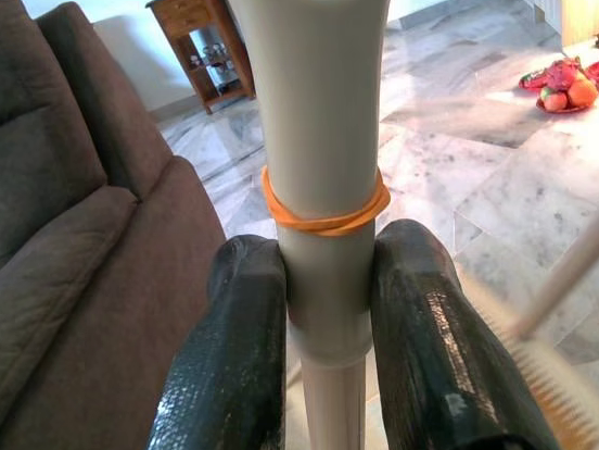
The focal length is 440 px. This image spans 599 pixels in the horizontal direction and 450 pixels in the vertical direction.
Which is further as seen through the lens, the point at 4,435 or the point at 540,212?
the point at 540,212

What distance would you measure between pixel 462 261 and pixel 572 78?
0.76 meters

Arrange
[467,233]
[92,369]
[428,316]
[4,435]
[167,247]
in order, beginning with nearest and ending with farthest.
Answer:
1. [428,316]
2. [4,435]
3. [92,369]
4. [167,247]
5. [467,233]

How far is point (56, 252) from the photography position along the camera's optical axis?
0.77 metres

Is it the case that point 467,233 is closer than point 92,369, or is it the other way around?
point 92,369

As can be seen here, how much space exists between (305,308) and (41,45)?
3.188 ft

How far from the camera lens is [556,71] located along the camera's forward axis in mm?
1430

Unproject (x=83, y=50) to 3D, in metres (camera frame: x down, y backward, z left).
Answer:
(-0.360, -0.908, 0.448)

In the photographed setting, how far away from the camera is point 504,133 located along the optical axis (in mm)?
1487

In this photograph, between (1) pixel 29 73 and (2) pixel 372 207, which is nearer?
(2) pixel 372 207

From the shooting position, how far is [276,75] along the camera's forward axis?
6.8 centimetres

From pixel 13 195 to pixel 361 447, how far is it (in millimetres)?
925

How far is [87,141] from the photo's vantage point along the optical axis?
34.90 inches

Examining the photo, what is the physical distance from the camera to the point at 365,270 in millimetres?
88

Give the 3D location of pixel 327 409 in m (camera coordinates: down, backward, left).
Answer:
(0.051, -0.123, -0.008)

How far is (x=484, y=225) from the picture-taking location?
1.20 metres

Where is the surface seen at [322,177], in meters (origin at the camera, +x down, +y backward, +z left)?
(-0.008, -0.075, -0.004)

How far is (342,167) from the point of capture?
7.4cm

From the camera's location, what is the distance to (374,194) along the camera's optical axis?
0.273 feet

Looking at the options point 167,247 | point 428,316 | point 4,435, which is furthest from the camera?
point 167,247

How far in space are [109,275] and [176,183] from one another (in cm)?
31.8

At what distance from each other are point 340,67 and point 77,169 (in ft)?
3.02
